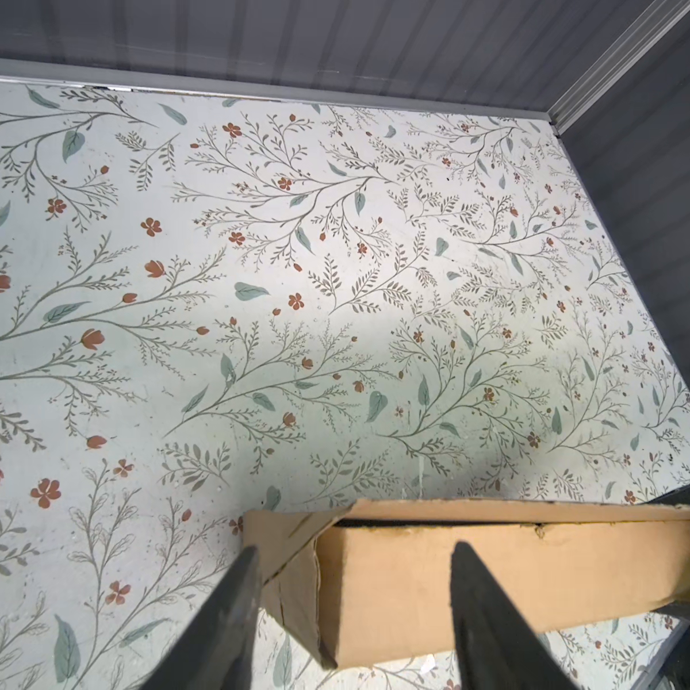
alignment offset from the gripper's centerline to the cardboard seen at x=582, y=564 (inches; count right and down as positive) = (+4.9, +4.1)
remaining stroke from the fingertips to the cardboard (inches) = 3.0
